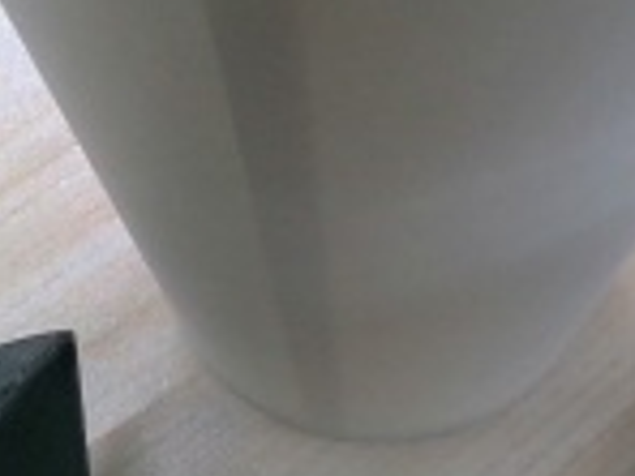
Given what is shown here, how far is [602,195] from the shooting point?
0.226ft

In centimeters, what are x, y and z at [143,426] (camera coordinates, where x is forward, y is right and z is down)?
(10.9, -2.0, 2.2)

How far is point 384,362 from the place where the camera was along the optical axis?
0.286 ft

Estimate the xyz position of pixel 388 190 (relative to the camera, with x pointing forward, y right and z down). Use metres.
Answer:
(0.063, 0.005, -0.003)

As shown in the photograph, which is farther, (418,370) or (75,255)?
(75,255)

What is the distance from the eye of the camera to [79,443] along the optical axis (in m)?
0.089

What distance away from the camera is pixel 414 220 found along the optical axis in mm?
66

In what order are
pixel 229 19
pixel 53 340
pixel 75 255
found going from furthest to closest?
pixel 75 255 → pixel 53 340 → pixel 229 19

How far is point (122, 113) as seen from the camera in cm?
6.5

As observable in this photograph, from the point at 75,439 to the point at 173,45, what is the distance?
1.83 inches

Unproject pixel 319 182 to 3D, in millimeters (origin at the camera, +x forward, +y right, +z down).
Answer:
(63, 0, -4)

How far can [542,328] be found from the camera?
0.299ft

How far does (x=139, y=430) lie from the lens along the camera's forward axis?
0.356 ft

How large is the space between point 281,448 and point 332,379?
1.8 centimetres

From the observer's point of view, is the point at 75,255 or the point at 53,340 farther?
the point at 75,255

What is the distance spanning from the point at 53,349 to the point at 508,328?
0.137ft

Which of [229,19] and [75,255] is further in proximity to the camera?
[75,255]

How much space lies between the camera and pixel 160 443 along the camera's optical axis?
0.352 ft

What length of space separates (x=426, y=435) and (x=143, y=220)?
4.4cm

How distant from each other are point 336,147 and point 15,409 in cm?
3.7

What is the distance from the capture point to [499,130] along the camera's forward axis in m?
0.058

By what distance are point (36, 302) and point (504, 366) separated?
6.0 centimetres

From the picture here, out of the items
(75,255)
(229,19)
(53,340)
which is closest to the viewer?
(229,19)
